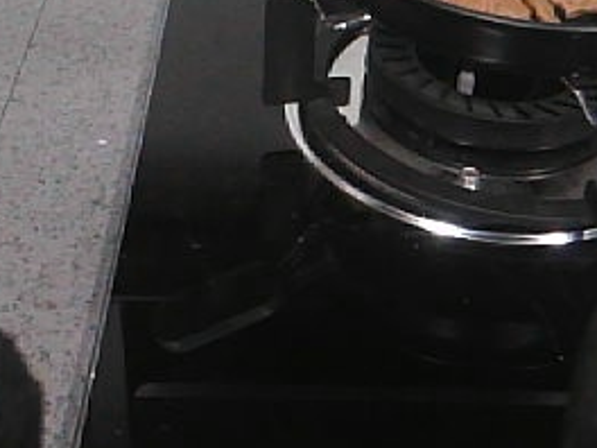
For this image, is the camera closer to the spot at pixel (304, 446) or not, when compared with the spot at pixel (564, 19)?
Yes.
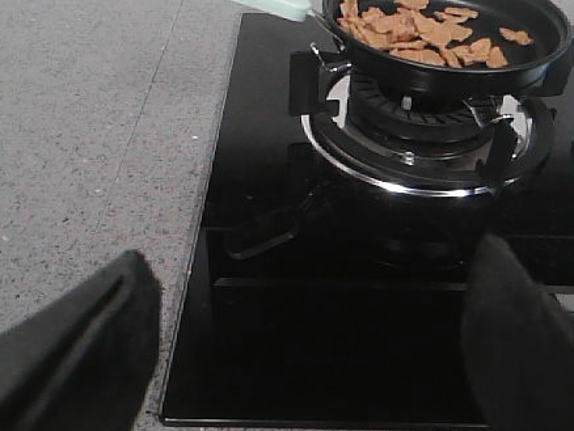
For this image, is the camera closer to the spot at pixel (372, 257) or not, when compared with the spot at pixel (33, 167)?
Yes.
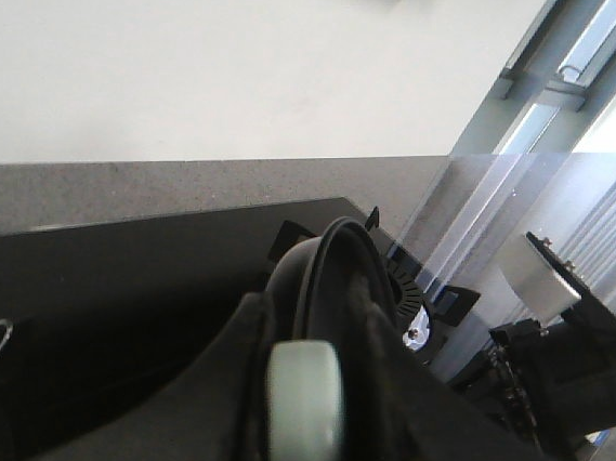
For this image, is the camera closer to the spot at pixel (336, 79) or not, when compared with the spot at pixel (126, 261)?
No.
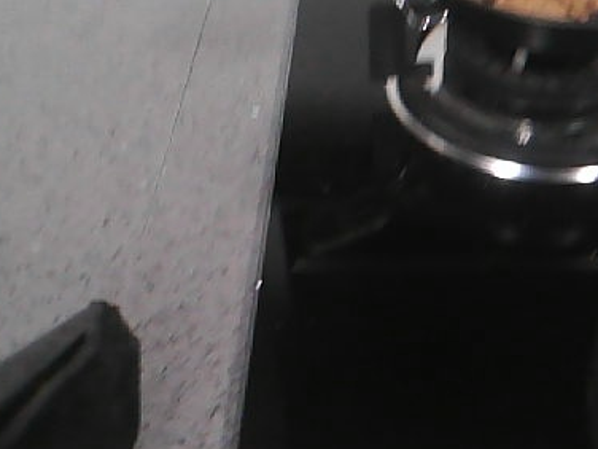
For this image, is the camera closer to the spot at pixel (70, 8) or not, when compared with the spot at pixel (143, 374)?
No.
